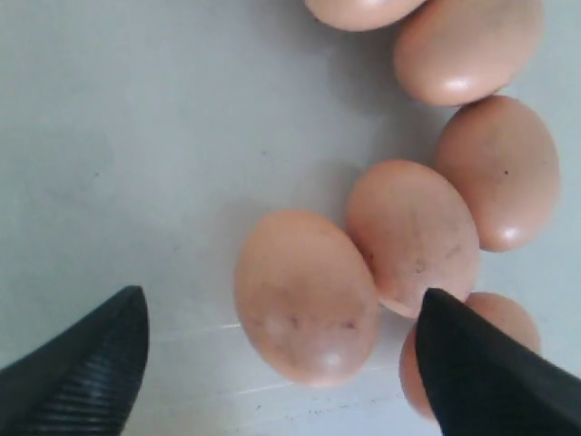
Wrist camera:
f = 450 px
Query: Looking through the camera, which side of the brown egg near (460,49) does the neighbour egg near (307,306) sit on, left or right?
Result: left
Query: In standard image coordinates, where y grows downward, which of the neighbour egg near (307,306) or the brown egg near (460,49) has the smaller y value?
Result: the brown egg
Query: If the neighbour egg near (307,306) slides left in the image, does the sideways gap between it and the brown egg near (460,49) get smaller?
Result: no
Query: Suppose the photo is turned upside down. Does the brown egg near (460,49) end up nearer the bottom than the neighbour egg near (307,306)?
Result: yes
